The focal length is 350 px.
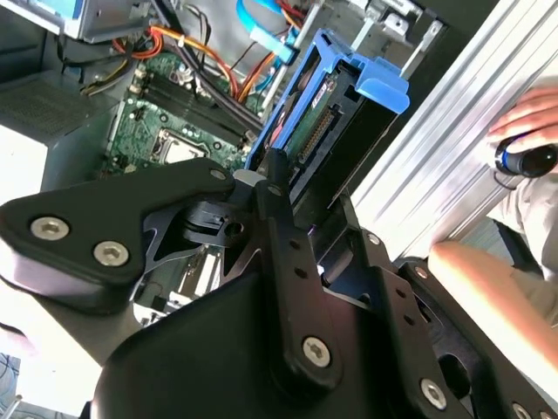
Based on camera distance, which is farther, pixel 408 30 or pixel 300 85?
pixel 408 30

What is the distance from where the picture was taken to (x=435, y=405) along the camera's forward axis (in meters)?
0.07

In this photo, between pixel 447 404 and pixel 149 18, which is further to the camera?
pixel 149 18

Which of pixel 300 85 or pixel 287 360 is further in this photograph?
pixel 300 85

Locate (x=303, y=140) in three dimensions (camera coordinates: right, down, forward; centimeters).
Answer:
(1.1, -2.8, 14.4)

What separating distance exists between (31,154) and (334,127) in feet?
1.01

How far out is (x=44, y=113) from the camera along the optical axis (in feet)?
1.13

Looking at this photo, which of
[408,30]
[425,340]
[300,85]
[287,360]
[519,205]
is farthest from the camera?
[519,205]

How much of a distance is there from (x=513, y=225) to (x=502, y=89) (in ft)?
1.40

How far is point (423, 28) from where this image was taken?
0.24m

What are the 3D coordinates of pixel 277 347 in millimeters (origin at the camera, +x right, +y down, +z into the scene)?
(0, 26, 65)

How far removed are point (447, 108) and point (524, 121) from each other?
0.08 m

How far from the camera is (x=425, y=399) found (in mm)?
66

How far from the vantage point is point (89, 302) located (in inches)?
2.55

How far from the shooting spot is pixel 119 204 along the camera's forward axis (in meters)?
0.08

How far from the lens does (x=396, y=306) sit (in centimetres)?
8.8

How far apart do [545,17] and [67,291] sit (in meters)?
0.51

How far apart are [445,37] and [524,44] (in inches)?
9.44

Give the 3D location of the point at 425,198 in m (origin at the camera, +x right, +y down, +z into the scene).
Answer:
(0.213, -0.013, 0.499)

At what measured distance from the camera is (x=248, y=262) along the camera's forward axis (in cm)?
9.9

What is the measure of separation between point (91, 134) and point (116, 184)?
0.37 m

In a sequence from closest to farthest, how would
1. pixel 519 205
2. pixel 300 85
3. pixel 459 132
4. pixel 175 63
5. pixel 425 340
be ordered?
pixel 425 340
pixel 300 85
pixel 175 63
pixel 459 132
pixel 519 205

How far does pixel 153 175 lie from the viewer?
0.10m
